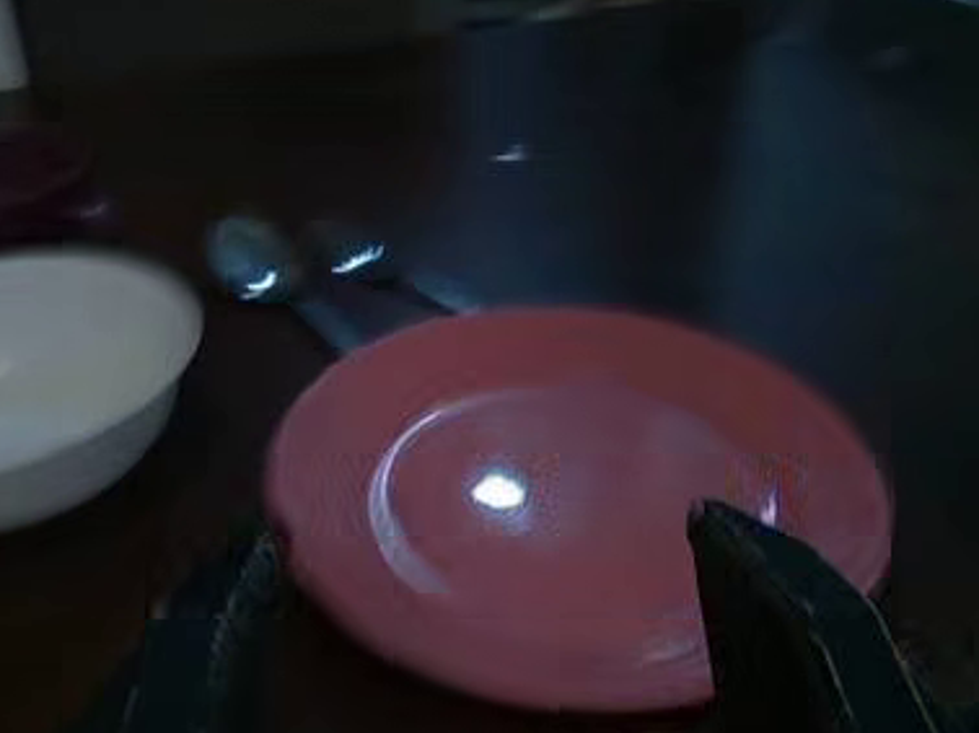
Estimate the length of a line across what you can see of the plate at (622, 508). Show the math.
Actual size ≈ 19.9 cm
Opposite edges: (270, 508), (889, 508)
Size in pixels = 889 - 270 = 619 px
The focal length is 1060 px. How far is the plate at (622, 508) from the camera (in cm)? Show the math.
Distance from the camera = focal length · actual size / size in pixels = 1060 · 19.9 / 619 = 34.1 cm
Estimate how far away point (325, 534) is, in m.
0.336
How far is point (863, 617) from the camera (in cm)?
8.3
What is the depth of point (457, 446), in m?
0.385
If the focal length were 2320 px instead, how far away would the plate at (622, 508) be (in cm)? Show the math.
Distance from the camera = focal length · actual size / size in pixels = 2320 · 19.9 / 619 = 74.6 cm
